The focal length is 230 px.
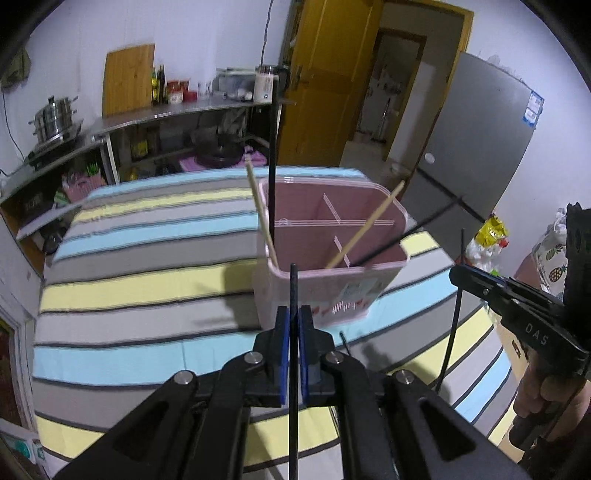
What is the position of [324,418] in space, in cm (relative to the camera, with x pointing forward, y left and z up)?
(18.9, -3.3, -17.1)

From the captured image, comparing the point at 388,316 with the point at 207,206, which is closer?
the point at 388,316

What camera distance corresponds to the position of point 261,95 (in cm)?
106.5

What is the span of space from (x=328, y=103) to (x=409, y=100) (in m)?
1.544

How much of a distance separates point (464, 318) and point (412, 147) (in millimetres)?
2866

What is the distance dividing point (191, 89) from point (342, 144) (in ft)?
4.767

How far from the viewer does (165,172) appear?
129.9 cm

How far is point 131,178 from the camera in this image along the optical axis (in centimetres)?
113.5

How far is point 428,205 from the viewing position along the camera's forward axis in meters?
1.066

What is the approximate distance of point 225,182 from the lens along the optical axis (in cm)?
46.0

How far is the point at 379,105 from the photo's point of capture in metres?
3.054

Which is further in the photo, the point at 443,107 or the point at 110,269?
the point at 443,107

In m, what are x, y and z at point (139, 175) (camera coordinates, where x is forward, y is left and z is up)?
(1.187, 1.006, 0.512)

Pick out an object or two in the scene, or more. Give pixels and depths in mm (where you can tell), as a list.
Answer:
- steel counter (166, 114): 801 mm
- yellow door (325, 73): 1257 mm
- grey fridge (480, 148)
- striped tablecloth (147, 280): 257 mm
- black chopstick (294, 284): 135 mm
- pink divided basket (332, 291): 210 mm

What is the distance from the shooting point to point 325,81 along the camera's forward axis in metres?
1.307

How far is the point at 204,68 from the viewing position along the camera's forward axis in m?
1.028

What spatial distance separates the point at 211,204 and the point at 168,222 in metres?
0.089

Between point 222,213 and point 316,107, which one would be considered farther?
point 316,107
